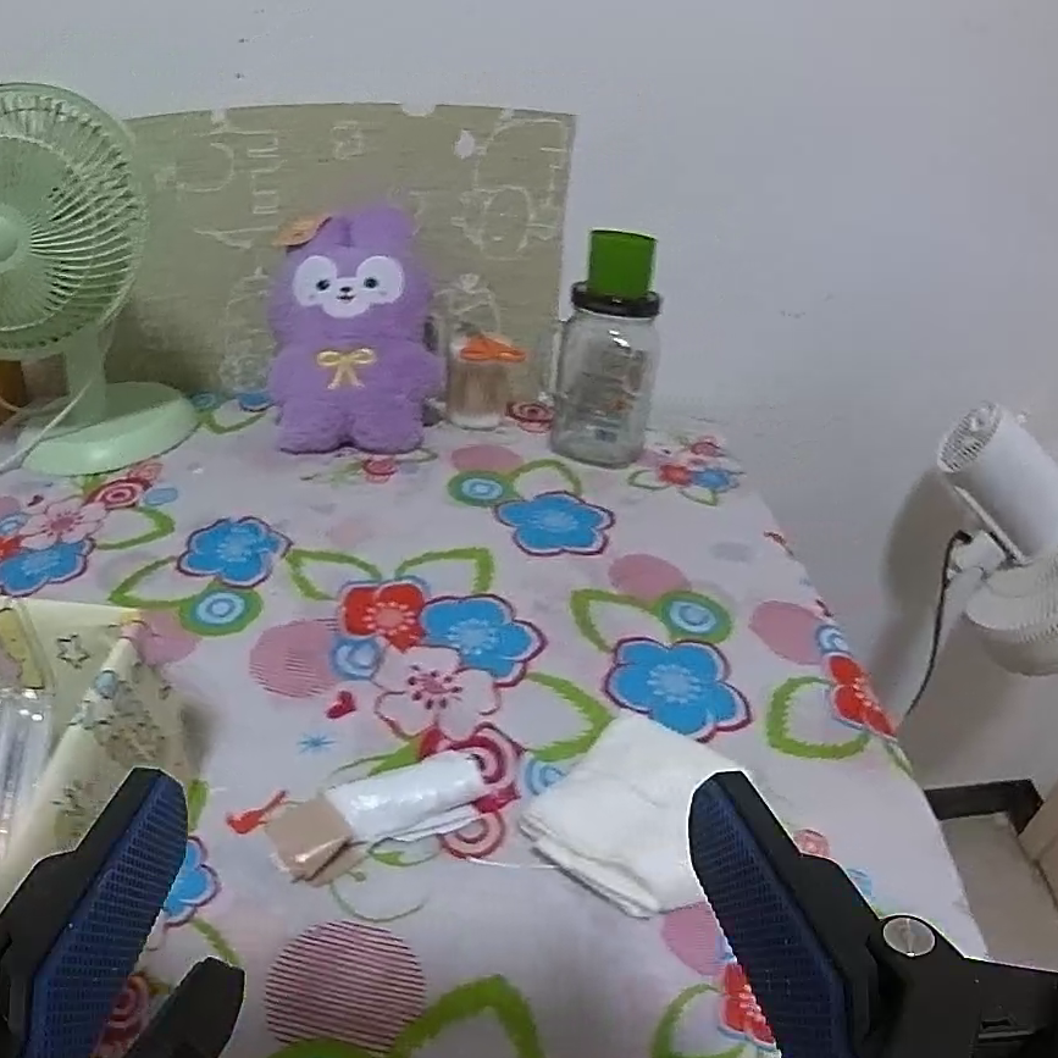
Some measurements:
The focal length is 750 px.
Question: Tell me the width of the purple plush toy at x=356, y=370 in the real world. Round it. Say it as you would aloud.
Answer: thirteen centimetres

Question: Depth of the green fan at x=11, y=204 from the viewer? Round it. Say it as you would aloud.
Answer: forty-two centimetres

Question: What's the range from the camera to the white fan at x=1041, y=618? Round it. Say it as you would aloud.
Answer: fifty-six centimetres

